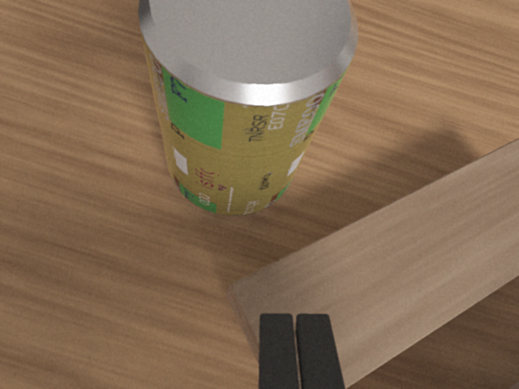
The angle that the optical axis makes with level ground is 66°.
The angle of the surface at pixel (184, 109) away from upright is 0°.
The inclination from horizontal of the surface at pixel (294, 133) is 90°.
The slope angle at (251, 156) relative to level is 90°.
